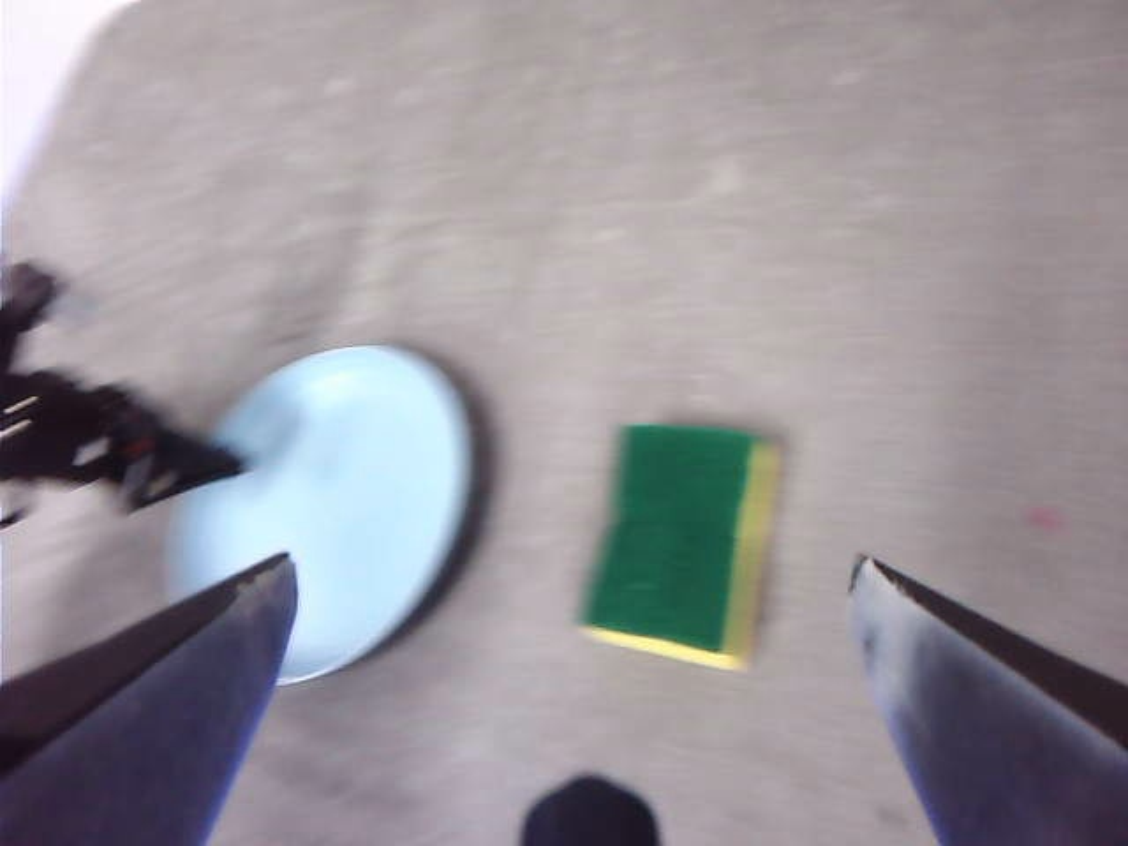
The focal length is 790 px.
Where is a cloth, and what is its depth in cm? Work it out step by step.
Pixel: (681, 538)
Endpoints: (661, 657), (713, 424)
Size in the image = √((713 − 661)² + (657 − 424)²) = 239 px
Actual size ≈ 10.6 cm
Depth = focal length × actual size / size in the image = 790 × 10.6 / 239 = 35.0 cm
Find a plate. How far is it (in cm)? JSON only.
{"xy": [335, 504], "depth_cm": 47.4}
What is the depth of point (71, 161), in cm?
80.1
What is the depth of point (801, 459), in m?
0.38
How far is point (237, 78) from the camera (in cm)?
73.2
